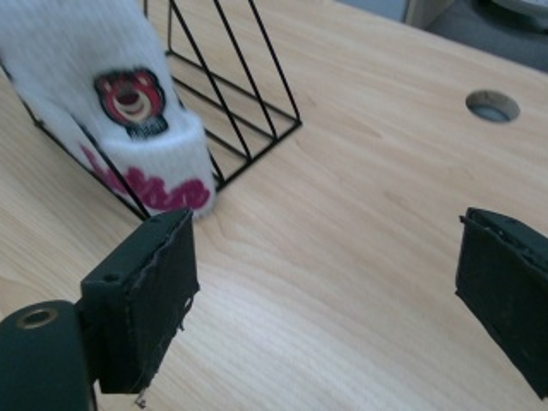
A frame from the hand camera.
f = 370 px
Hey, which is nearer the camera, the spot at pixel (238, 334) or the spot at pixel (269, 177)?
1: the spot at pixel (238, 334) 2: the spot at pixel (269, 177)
1
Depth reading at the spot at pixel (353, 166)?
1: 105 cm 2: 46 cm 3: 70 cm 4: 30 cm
4
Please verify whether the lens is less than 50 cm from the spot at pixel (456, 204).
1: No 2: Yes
2
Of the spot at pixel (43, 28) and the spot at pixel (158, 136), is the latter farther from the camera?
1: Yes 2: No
1
